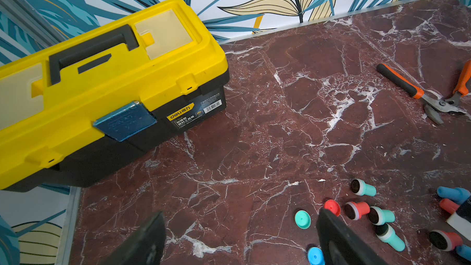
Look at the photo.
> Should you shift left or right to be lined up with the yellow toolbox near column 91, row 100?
left
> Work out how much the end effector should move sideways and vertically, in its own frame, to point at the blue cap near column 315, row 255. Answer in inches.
right: 4.7 in, down: 9.0 in
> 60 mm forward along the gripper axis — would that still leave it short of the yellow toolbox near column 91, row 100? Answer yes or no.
yes
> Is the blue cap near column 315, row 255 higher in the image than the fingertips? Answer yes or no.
no
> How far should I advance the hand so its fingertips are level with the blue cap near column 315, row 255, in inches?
approximately 3.8 in
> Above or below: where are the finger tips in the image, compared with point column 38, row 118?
below
